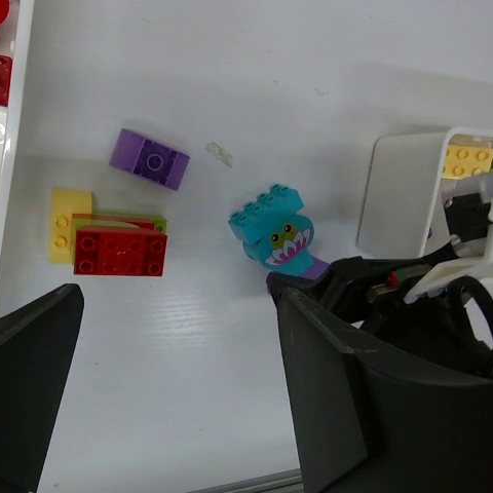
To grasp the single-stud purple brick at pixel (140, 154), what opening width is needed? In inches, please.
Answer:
1.2 inches.
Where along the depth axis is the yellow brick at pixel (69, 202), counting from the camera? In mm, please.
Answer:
321 millimetres.
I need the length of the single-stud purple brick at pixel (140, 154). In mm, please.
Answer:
60 millimetres.
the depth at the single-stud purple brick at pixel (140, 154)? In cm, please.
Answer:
32.4 centimetres.
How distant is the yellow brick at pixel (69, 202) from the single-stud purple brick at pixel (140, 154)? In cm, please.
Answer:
6.8 centimetres.
